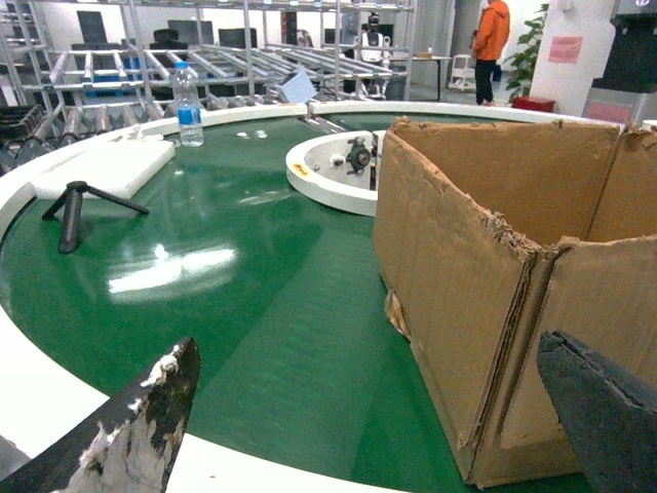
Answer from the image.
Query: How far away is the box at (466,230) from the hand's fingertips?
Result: About 0.194 meters from the box at (466,230).
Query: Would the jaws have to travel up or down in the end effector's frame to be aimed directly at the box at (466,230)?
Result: Move the gripper down.
